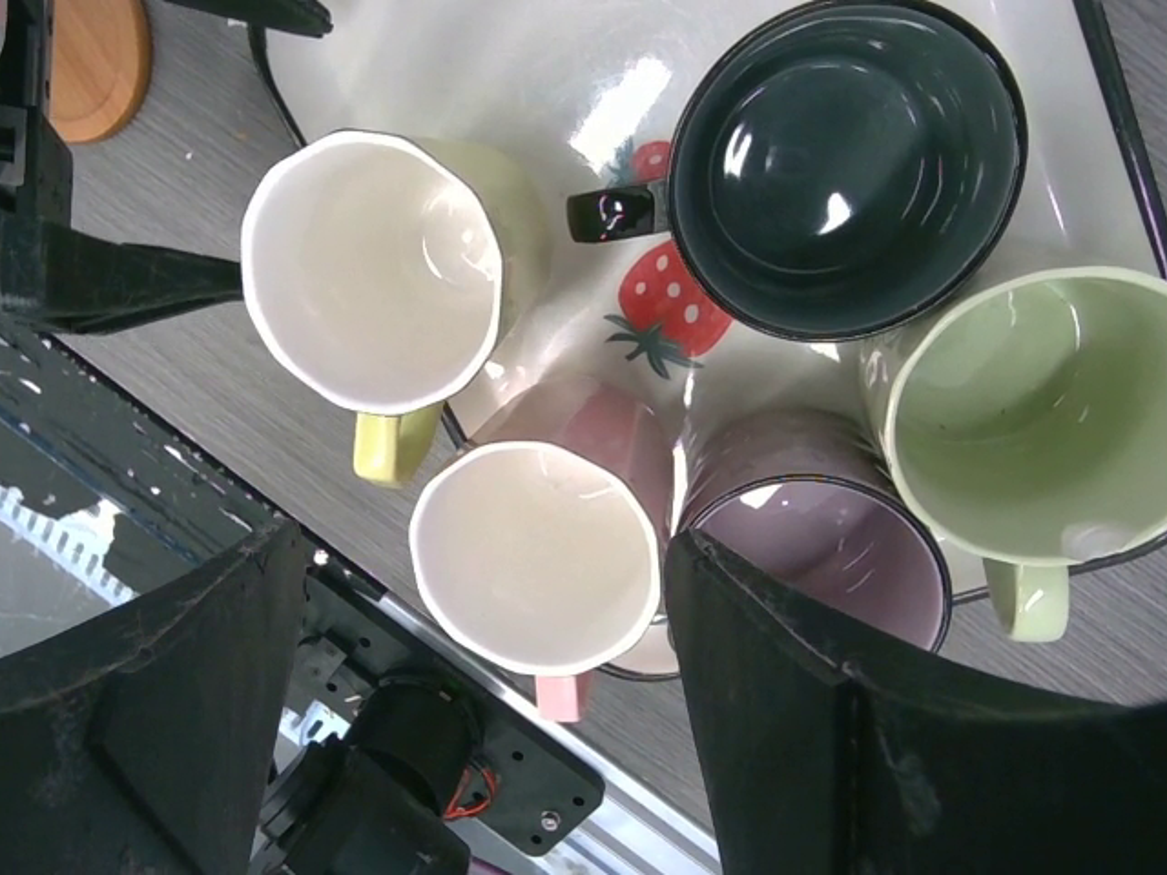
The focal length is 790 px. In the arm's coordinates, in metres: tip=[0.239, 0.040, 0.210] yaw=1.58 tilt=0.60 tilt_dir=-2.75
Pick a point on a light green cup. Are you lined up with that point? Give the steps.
Light green cup: pixel (1058, 396)
Going straight down, the gripper lands at: (605, 344)
Offset right in the image ≈ 0.168 m
Offset up in the image ≈ -0.008 m
Image right, in the arm's axes = (cos(yaw), sin(yaw)) = (cos(1.58), sin(1.58)) = (-0.009, 1.000)
Image up, in the arm's axes = (-sin(yaw), cos(yaw)) = (-1.000, -0.009)
Move = offset right * image right + offset up * image up = 0.168 * (-0.009, 1.000) + (-0.008) * (-1.000, -0.009) = (0.006, 0.168) m
Target = tip + move = (0.239, 0.040) + (0.006, 0.168) = (0.245, 0.208) m
Length of the move = sqrt(0.006^2 + 0.168^2) = 0.168 m
Lined up (within 0.02 m)? 0.168 >= 0.02, so no
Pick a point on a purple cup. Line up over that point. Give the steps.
Purple cup: pixel (801, 463)
Going straight down, the gripper lands at: (605, 344)
Offset right in the image ≈ 0.072 m
Offset up in the image ≈ -0.020 m
Image right, in the arm's axes = (cos(yaw), sin(yaw)) = (cos(1.58), sin(1.58)) = (-0.009, 1.000)
Image up, in the arm's axes = (-sin(yaw), cos(yaw)) = (-1.000, -0.009)
Move = offset right * image right + offset up * image up = 0.072 * (-0.009, 1.000) + (-0.020) * (-1.000, -0.009) = (0.019, 0.072) m
Target = tip + move = (0.239, 0.040) + (0.019, 0.072) = (0.258, 0.112) m
Length of the move = sqrt(0.019^2 + 0.072^2) = 0.074 m
Already lined up (within 0.02 m)? 0.074 >= 0.02, so no
